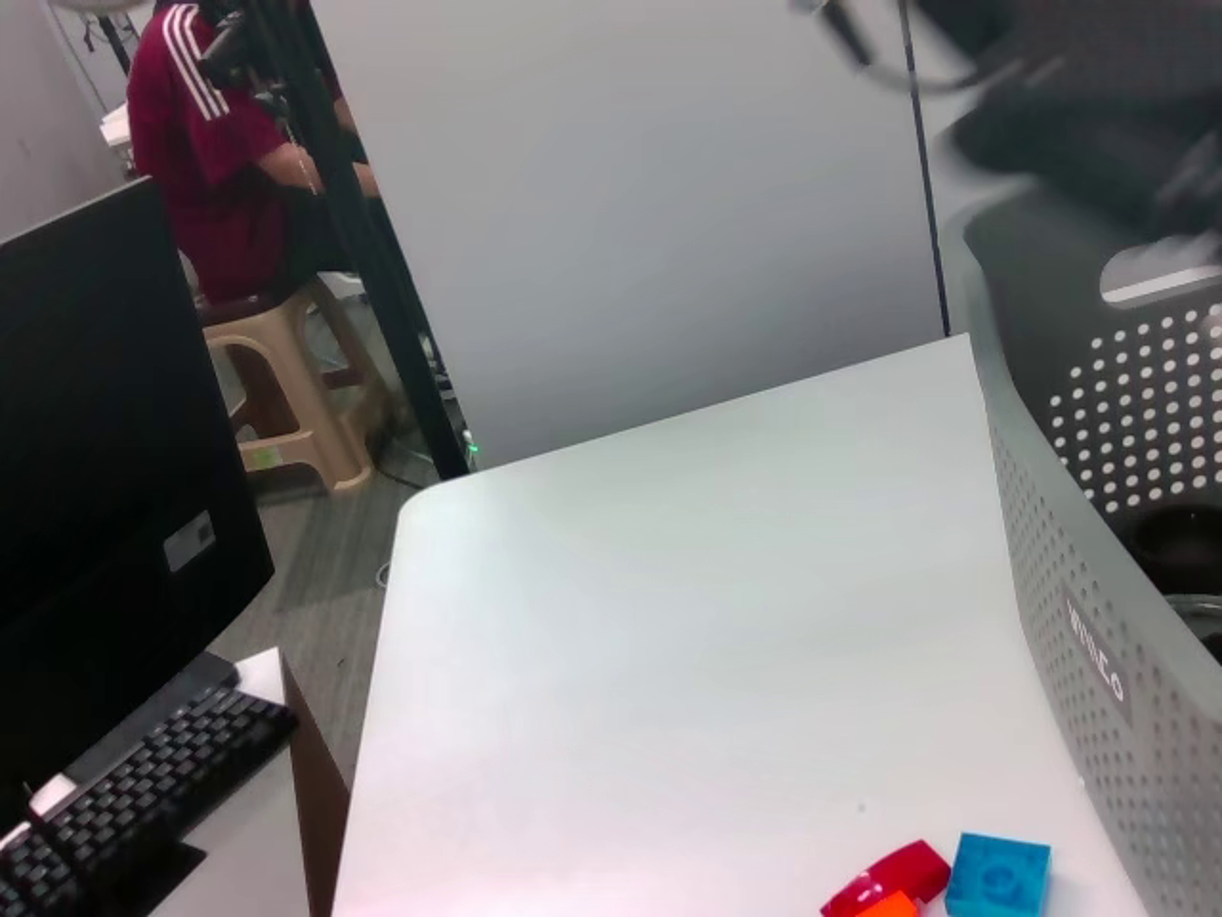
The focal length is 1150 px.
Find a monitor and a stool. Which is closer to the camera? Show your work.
Monitor: pixel (115, 459), depth ≈ 81.3 cm
Stool: pixel (302, 384), depth ≈ 239.8 cm
Depths: 81.3 < 239.8
Answer: monitor
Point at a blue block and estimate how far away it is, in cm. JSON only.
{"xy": [995, 874], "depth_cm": 41.1}
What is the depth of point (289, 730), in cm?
92.8
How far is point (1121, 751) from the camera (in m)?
0.36
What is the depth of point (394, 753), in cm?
57.4
